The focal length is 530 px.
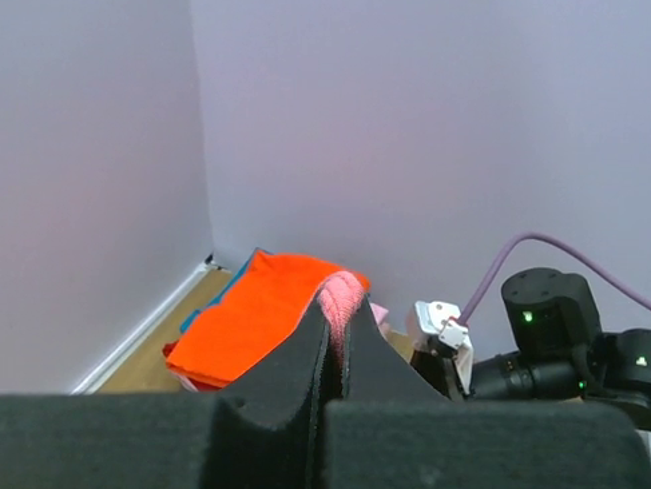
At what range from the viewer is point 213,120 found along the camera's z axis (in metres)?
0.853

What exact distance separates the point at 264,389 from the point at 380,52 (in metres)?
0.657

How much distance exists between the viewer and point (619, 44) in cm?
55.2

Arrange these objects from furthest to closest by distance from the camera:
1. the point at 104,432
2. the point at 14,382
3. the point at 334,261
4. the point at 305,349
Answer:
the point at 334,261, the point at 14,382, the point at 305,349, the point at 104,432

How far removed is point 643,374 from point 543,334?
8.3 cm

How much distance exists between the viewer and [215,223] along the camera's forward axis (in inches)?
38.83

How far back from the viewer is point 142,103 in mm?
727

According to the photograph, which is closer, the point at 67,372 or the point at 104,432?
the point at 104,432

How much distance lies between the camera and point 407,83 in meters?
0.682

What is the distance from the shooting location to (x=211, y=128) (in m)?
0.863

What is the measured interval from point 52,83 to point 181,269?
0.416m

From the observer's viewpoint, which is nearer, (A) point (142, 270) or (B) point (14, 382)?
(B) point (14, 382)

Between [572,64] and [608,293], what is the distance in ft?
1.118

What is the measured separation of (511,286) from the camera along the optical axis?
0.459 metres

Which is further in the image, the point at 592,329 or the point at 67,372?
the point at 67,372

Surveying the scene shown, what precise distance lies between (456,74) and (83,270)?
55.5 cm

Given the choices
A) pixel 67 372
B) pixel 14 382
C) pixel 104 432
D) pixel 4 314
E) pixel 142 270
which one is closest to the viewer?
pixel 104 432

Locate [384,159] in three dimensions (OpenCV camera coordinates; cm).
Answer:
(8.7, -12.4, 76.1)

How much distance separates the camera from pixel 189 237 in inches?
36.87

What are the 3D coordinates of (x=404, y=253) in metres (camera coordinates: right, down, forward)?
(0.129, 0.014, 0.842)

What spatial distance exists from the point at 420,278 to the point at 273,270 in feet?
0.794

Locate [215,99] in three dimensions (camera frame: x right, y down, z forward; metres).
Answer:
(-0.170, -0.227, 0.826)

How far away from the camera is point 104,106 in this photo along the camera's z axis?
0.667 meters
